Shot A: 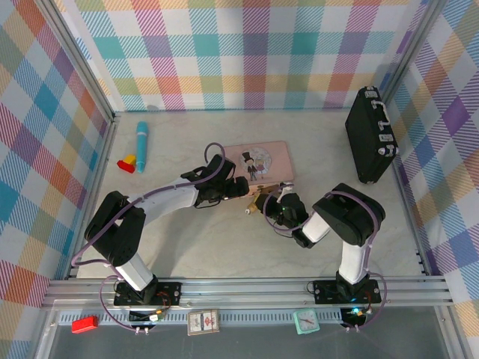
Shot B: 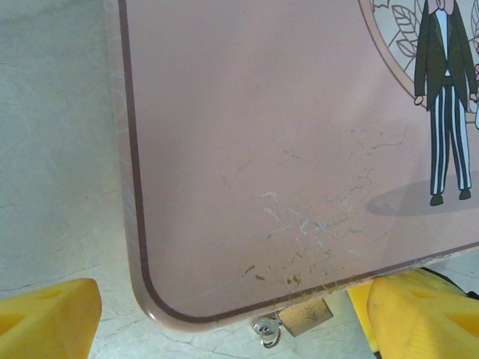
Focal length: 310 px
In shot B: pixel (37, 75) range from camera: 0.13 m
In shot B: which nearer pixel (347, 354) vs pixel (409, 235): pixel (409, 235)
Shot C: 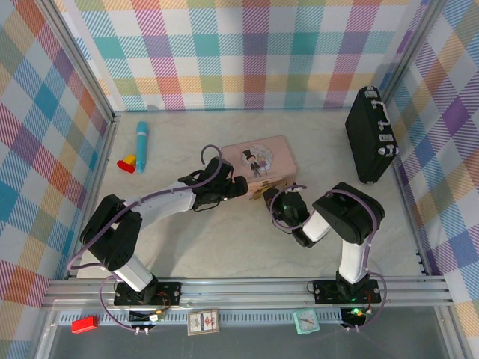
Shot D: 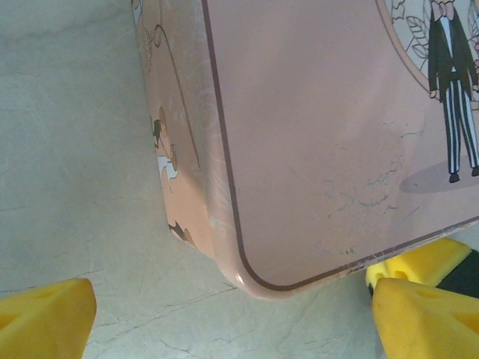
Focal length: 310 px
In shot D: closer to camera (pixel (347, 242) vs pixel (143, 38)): pixel (347, 242)
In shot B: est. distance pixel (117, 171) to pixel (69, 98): 0.04 m
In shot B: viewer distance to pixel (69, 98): 0.13 m
